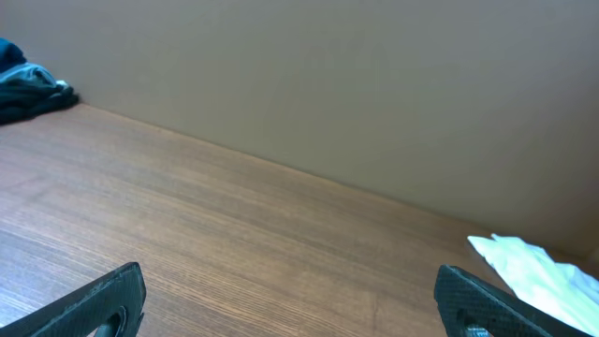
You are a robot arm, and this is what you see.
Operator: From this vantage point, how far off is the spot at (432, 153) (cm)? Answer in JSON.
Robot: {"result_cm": 56.5}
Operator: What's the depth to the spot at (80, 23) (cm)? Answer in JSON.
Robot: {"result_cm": 61.1}
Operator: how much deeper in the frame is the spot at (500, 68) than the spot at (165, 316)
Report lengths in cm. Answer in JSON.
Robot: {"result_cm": 20.3}
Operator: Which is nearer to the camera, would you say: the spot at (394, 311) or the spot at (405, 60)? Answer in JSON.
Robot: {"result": "spot at (394, 311)"}
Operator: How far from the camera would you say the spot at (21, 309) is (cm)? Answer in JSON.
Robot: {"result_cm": 25.6}
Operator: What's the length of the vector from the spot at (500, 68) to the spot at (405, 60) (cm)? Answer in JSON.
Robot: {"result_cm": 14.7}
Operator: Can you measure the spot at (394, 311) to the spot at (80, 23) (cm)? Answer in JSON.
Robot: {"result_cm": 76.4}
